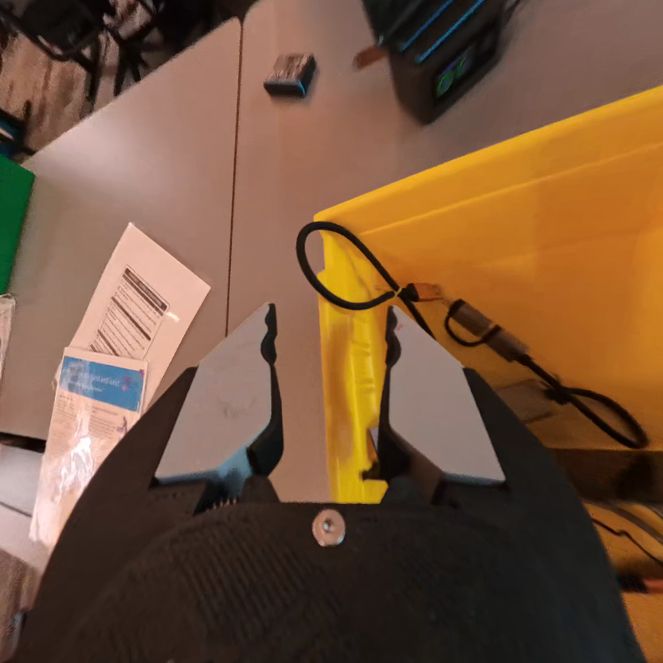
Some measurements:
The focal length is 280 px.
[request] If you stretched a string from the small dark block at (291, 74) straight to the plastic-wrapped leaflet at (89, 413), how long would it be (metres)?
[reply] Around 0.507 m.
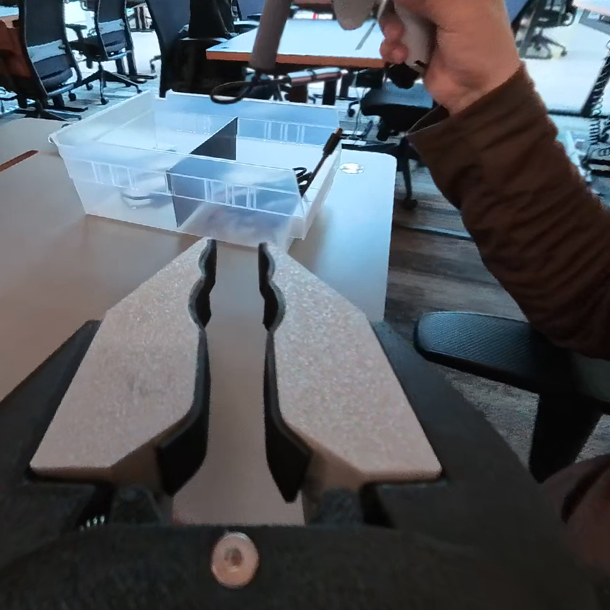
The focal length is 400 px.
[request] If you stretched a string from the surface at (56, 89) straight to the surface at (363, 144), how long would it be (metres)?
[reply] Around 2.038 m.
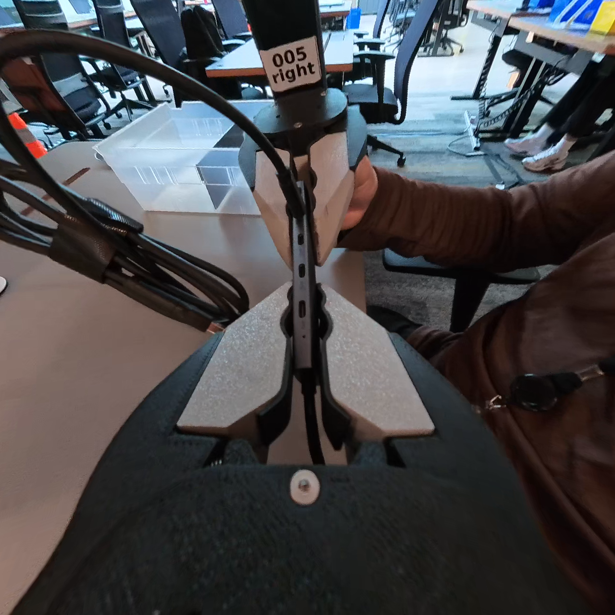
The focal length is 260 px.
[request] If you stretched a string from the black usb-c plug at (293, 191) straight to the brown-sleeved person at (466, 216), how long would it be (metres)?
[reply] Around 0.299 m.
